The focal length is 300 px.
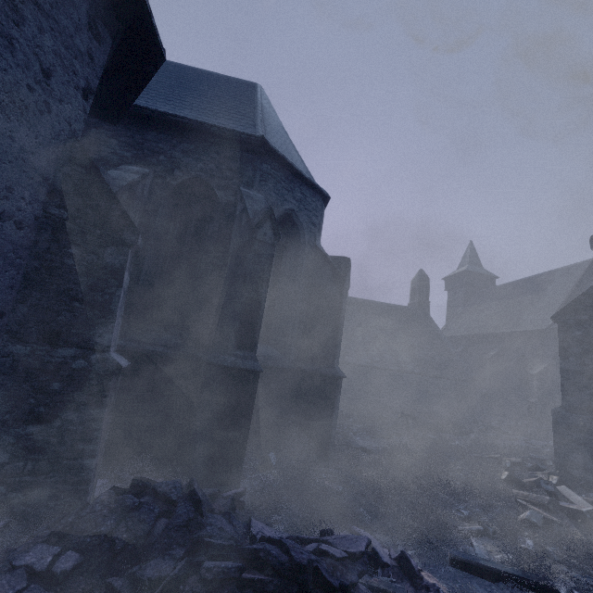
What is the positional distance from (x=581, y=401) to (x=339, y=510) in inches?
285

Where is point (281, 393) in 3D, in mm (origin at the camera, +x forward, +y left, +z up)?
(7207, 372, -2354)

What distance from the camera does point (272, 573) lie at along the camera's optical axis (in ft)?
8.98

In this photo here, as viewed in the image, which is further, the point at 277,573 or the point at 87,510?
the point at 87,510

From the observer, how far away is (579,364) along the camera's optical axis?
25.7ft

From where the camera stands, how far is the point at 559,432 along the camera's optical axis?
778cm

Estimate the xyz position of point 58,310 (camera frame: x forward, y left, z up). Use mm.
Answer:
(3809, 3053, -184)

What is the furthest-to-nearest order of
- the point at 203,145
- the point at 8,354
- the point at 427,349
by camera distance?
1. the point at 427,349
2. the point at 203,145
3. the point at 8,354

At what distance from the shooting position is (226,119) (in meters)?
7.63

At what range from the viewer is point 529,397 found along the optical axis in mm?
21609

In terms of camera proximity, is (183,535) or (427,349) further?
(427,349)

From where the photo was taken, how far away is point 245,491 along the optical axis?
4688mm

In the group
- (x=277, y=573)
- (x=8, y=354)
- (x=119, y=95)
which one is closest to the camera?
(x=277, y=573)

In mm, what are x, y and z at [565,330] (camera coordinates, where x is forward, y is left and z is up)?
(8203, -7447, -936)

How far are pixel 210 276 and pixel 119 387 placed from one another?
9.07ft

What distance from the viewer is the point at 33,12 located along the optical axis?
325 cm

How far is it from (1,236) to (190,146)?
4.81 m

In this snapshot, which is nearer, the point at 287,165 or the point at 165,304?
the point at 165,304

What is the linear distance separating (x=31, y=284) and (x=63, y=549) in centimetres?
292

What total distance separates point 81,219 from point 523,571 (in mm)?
7697

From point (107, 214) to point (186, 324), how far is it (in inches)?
119

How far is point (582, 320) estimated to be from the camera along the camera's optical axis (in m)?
8.02

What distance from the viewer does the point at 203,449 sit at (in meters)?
4.76
